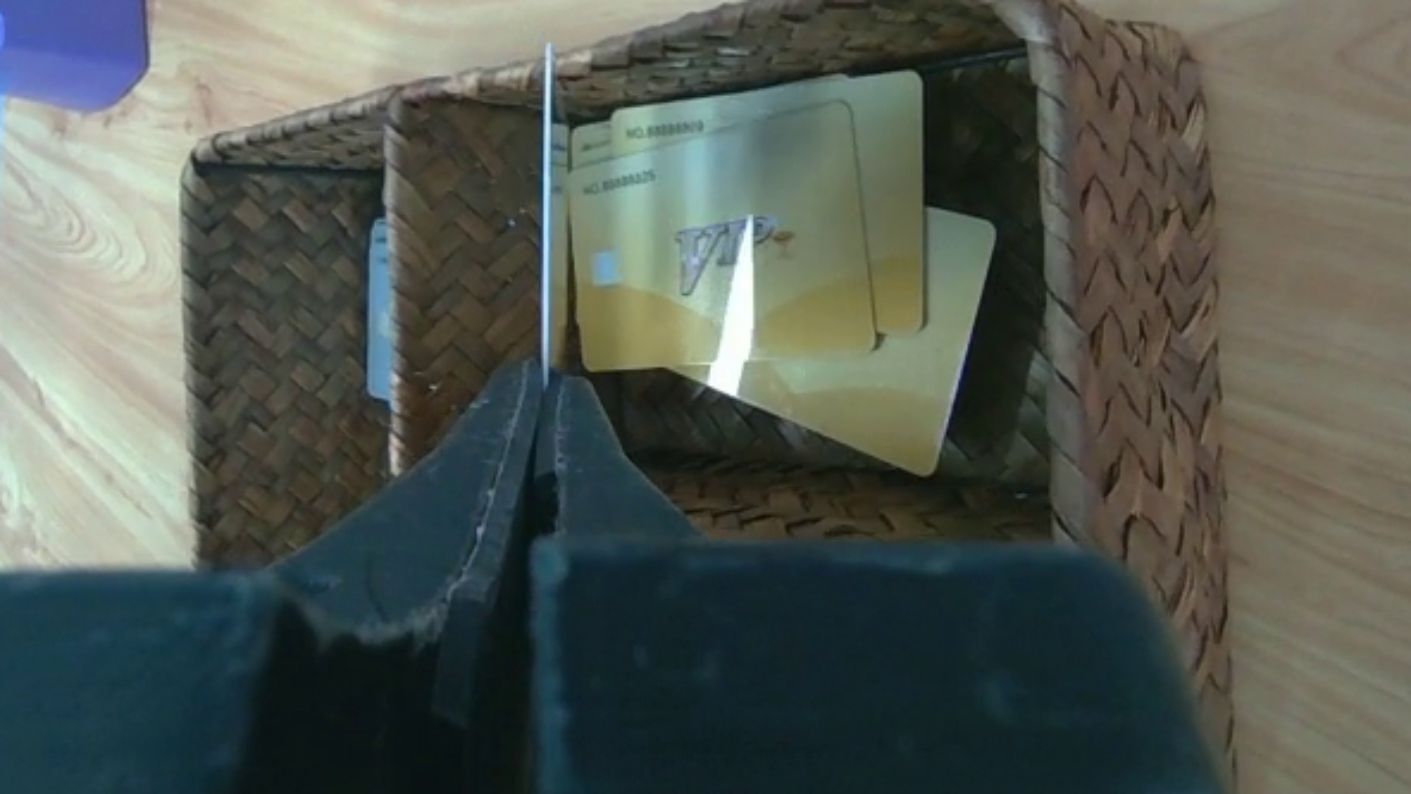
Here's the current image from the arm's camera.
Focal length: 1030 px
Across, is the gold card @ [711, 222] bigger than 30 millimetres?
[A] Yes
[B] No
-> A
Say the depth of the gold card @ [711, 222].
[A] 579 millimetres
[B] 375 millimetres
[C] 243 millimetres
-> C
